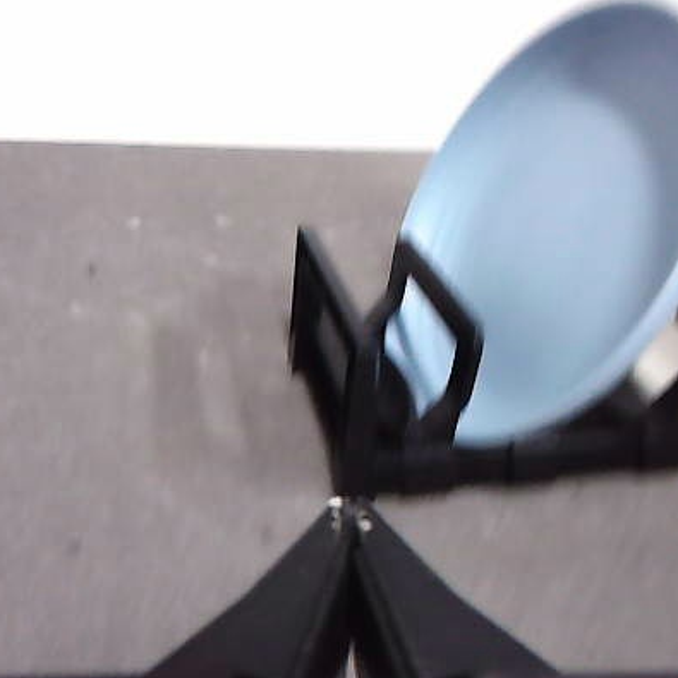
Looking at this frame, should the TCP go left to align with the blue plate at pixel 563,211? Nope.
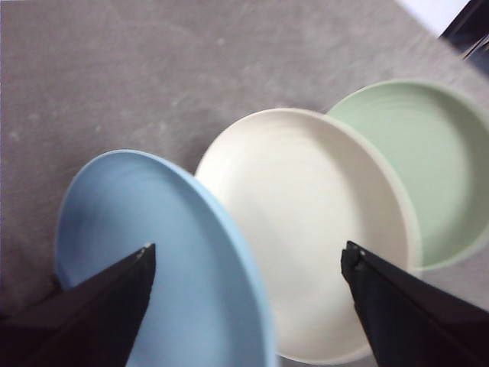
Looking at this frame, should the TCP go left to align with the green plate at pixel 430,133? Nope.
